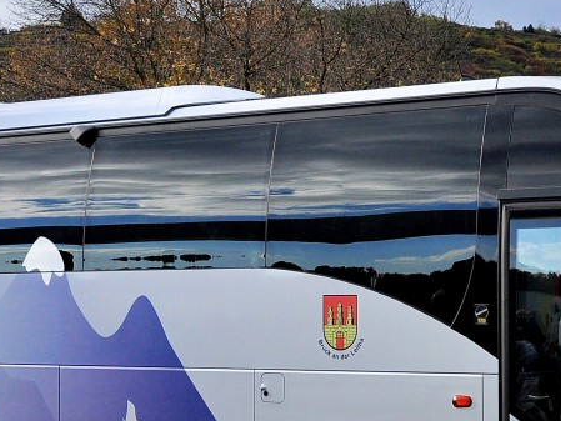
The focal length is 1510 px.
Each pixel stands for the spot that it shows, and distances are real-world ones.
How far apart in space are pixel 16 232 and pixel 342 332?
10.5 feet

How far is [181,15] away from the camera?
127 ft

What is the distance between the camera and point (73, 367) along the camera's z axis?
1160 centimetres

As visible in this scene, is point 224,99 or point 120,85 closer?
point 224,99

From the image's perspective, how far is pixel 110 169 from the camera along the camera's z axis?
11.5 meters

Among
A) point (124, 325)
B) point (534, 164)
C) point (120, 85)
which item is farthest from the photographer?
point (120, 85)

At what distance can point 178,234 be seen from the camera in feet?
36.3

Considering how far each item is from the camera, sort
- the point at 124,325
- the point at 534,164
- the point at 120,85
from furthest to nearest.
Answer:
the point at 120,85, the point at 124,325, the point at 534,164

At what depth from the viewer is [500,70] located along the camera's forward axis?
216 ft

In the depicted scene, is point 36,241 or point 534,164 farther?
point 36,241

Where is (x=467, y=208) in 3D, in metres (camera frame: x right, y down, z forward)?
(1.19, -0.02, 9.71)

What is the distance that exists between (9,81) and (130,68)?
3.52 metres

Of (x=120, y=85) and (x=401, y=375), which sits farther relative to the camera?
(x=120, y=85)

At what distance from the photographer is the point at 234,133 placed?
1103 centimetres

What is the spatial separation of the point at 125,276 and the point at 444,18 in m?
35.6

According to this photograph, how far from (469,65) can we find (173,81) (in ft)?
65.3

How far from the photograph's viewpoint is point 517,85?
31.8 feet

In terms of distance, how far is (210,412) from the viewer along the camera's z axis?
10829 millimetres

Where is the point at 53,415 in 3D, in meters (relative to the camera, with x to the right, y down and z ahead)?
(-1.78, 1.60, 11.73)

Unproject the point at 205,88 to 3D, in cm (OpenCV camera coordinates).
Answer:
(-59, -96, 1179)

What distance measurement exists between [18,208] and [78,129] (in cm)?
83

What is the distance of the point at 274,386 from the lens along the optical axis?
1050cm

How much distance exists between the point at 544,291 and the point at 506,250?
0.35 meters
